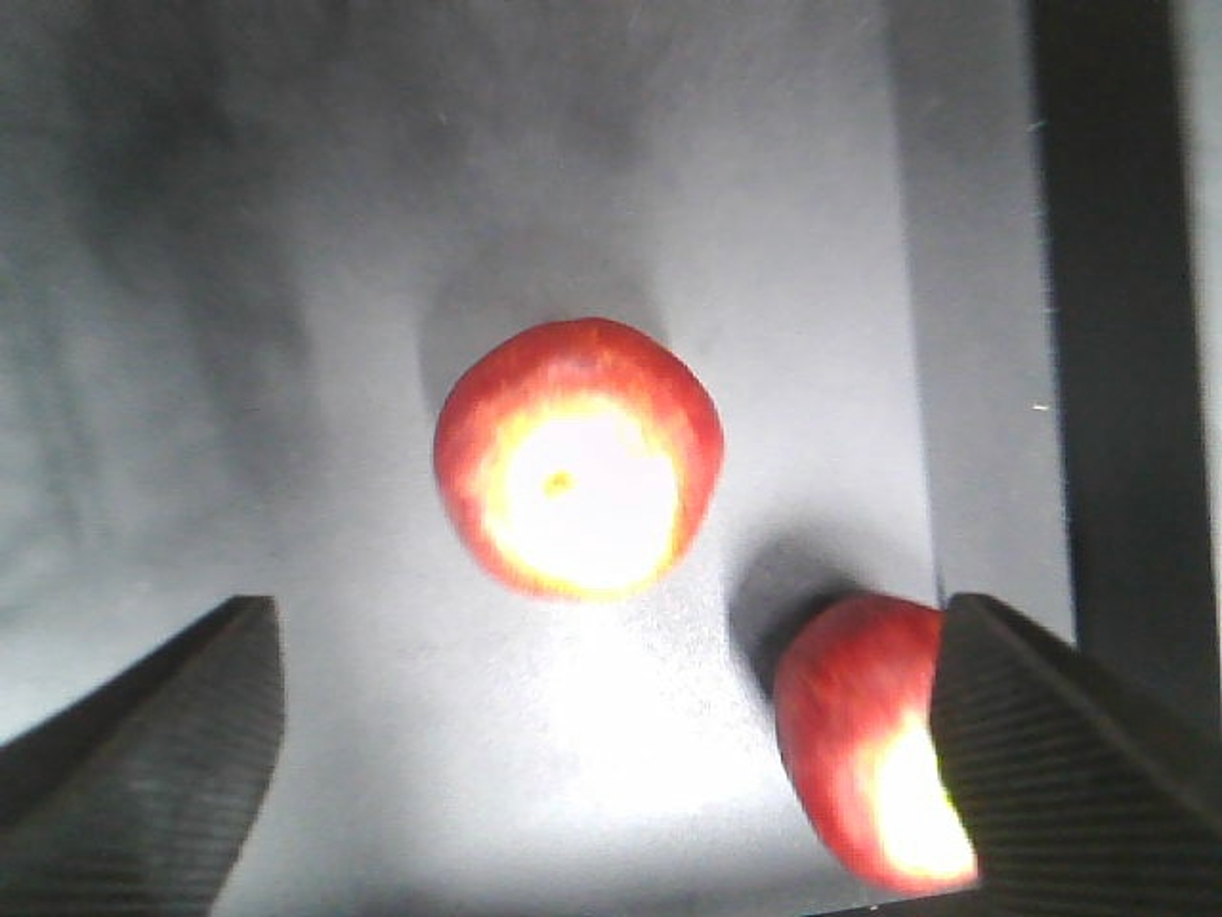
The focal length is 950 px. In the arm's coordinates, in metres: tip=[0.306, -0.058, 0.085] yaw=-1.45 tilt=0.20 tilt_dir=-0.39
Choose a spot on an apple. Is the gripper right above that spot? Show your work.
Apple: pixel (579, 438)
Spot straight below the gripper: (556, 479)
Offset right in the image ≈ 0.005 m
Offset up in the image ≈ 0.009 m
Image right, in the arm's axes = (cos(yaw), sin(yaw)) = (cos(-1.45), sin(-1.45)) = (0.121, -0.993)
Image up, in the arm's axes = (-sin(yaw), cos(yaw)) = (0.993, 0.121)
Move = offset right × image right + offset up × image up = 0.005 × (0.121, -0.993) + 0.009 × (0.993, 0.121) = (0.010, -0.004) m
Goal = tip + move = (0.306, -0.058) + (0.010, -0.004) = (0.316, -0.062) m
Length of the move = √(0.010² + (-0.004)²) = 0.011 m
Lined up (within 0.02 m)? 0.011 < 0.02, so yes
